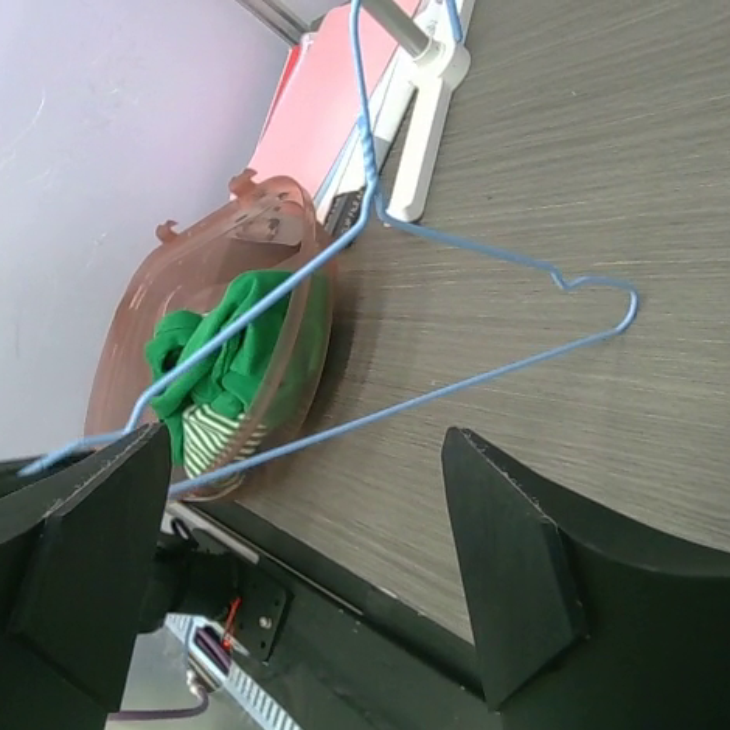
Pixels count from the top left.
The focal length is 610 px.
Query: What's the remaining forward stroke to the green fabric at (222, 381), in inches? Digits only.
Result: 11.2
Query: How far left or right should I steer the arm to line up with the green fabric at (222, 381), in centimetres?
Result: left 8.7
